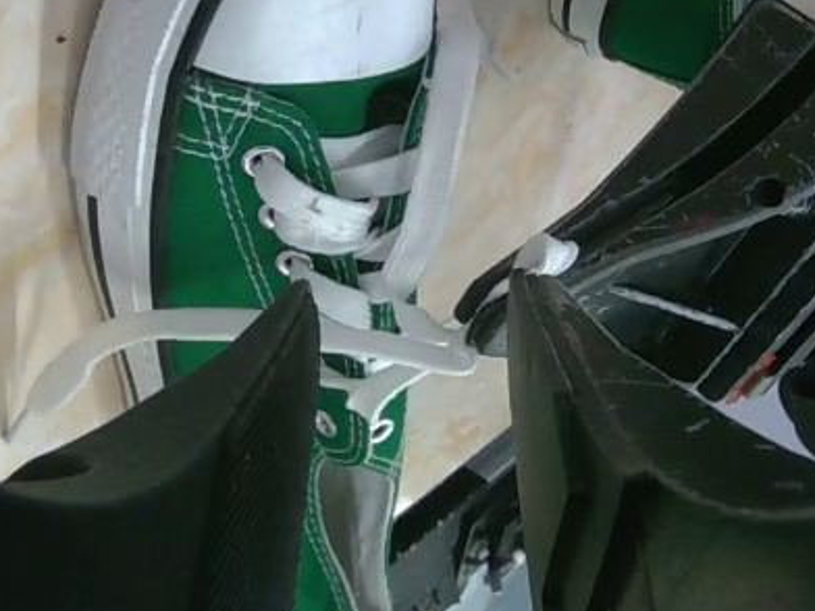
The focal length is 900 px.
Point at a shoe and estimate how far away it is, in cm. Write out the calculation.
Location: (271, 109)
Endpoints: (71, 170), (441, 229)
Span in the image = sqrt((441 - 71)^2 + (229 - 170)^2) = 375 px
True span ≈ 8.8 cm
Depth = focal length * true span / span in the image = 900 * 8.8 / 375 = 21.1 cm
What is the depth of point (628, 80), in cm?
45.6
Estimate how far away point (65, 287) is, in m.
0.228
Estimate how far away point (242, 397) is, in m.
0.091
